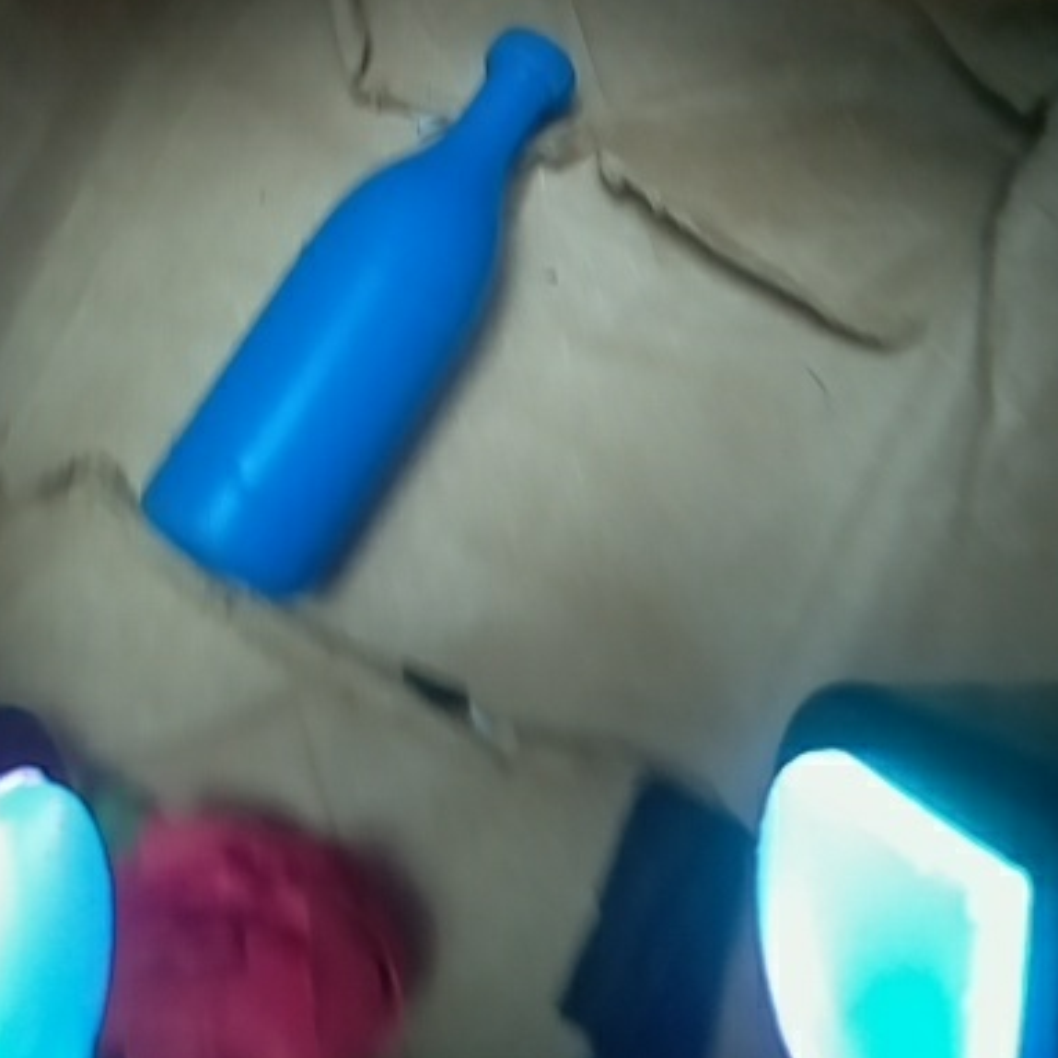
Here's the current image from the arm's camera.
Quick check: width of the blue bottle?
33 mm.

